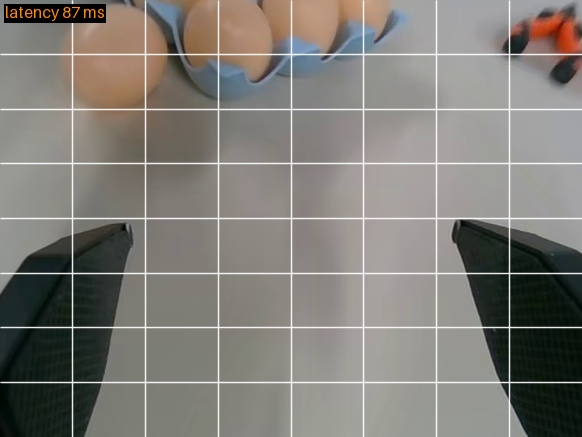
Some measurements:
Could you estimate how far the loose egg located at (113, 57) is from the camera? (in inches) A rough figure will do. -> 7 inches
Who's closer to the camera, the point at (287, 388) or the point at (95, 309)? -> the point at (95, 309)
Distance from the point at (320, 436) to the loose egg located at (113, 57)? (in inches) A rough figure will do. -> 6 inches
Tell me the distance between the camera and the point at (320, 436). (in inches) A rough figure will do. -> 6 inches
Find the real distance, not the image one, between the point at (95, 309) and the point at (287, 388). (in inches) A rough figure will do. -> 4 inches
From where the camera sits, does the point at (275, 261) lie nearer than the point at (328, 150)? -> yes
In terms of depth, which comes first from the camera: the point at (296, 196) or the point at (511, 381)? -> the point at (511, 381)
